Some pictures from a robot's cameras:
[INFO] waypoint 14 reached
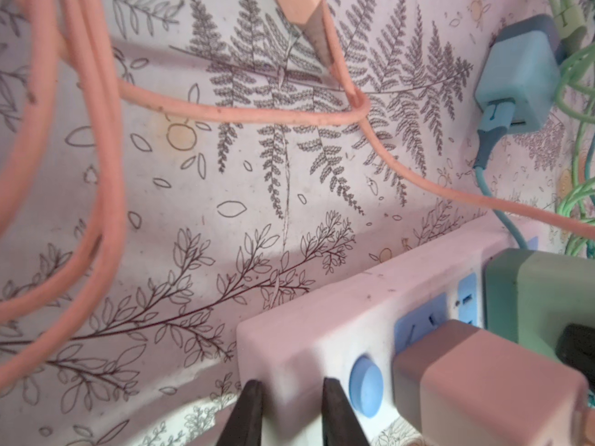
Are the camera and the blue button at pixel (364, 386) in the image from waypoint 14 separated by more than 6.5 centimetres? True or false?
true
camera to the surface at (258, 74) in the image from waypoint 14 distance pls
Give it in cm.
10.7 centimetres
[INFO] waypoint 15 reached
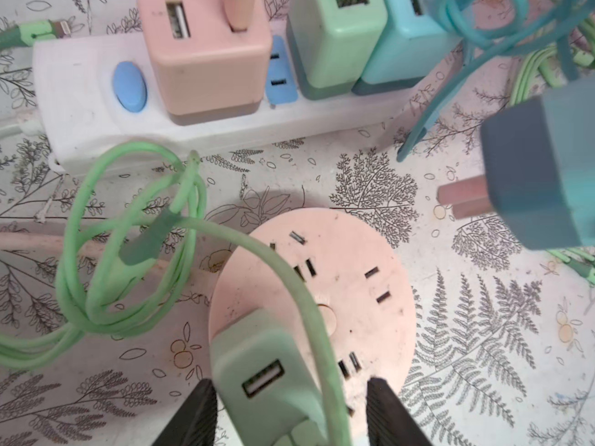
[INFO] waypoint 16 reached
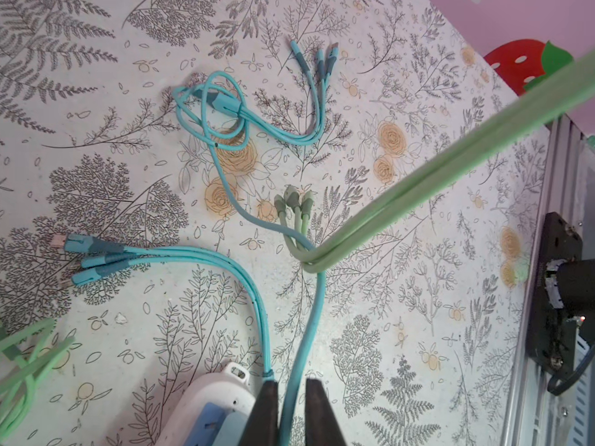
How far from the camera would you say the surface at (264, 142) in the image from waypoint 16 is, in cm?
27.4 centimetres
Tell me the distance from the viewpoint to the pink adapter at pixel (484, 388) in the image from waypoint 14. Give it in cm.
9.7 centimetres
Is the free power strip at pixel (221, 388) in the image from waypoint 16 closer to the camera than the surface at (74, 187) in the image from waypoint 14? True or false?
false
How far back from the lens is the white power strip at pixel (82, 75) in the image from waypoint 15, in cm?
12.7 centimetres
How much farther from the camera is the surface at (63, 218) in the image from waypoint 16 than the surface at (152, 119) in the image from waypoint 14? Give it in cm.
10.9 centimetres
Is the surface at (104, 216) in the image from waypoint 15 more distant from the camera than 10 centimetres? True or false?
true
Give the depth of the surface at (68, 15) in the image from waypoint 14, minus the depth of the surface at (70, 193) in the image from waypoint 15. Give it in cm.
-8.7 centimetres
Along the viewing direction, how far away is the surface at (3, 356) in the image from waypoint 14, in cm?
7.8 centimetres
